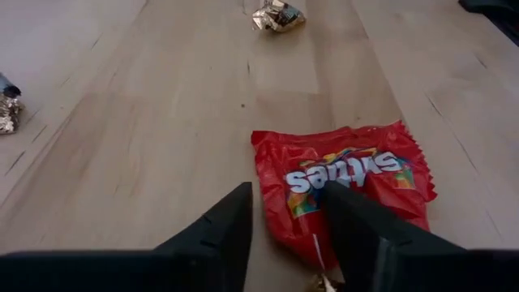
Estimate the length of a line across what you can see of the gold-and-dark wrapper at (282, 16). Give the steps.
True span ≈ 4.1 cm
Opposite edges: (254, 12), (305, 20)
Span in the image = √((305 - 254)² + (20 - 12)²) = 52 px
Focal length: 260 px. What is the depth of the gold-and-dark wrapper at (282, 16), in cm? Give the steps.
Depth = focal length × true span / span in the image = 260 × 4.1 / 52 = 20.5 cm
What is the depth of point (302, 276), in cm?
9.9
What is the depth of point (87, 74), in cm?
15.2
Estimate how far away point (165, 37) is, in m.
0.18
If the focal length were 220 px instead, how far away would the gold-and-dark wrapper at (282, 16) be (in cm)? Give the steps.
Depth = focal length × true span / span in the image = 220 × 4.1 / 52 = 17.3 cm
